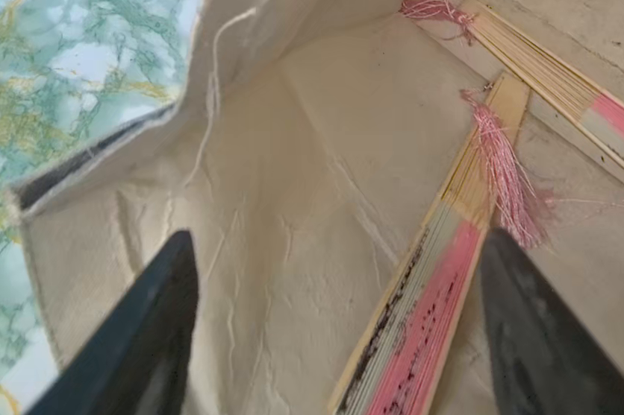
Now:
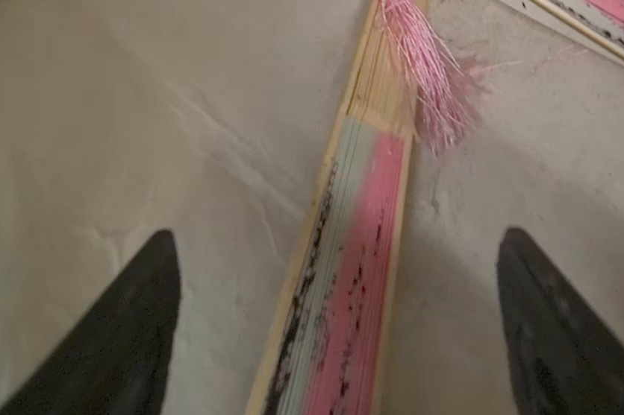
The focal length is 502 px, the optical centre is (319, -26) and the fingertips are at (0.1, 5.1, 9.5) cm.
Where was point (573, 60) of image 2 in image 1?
out of view
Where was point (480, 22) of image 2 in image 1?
[560, 163]
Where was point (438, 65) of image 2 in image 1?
[516, 184]
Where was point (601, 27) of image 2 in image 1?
out of view
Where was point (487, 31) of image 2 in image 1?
[565, 172]
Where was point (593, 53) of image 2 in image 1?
out of view
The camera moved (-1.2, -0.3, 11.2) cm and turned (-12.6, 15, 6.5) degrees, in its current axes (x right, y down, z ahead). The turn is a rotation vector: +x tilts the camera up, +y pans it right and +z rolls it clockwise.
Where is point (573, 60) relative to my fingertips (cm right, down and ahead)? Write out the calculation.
Same point in image 1: out of view, so can't triangulate
Depth by eye ≈ 23.0 cm
Right of the camera ≈ 11.6 cm
Down from the camera ≈ 3.7 cm
From the fingertips = (right, down, depth) − fingertips = (11.6, 3.7, 23.0) − (0.1, 5.1, 9.5) = (11.5, -1.4, 13.5) cm
Would the fingertips close on that exact spot? no
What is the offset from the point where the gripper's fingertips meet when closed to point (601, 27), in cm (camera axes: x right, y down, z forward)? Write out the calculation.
Same point in image 1: out of view, so can't triangulate
Depth by eye ≈ 23.8 cm
Right of the camera = (x − centre x) × depth ÷ focal length = (601 − 319) × 23.8 ÷ 502 = 13.4 cm
Down from the camera = (y − centre y) × depth ÷ focal length = (27 − (-26)) × 23.8 ÷ 502 = 2.5 cm
From the fingertips = (right, down, depth) − fingertips = (13.4, 2.5, 23.8) − (0.1, 5.1, 9.5) = (13.3, -2.6, 14.3) cm
Would the fingertips close on that exact spot? no
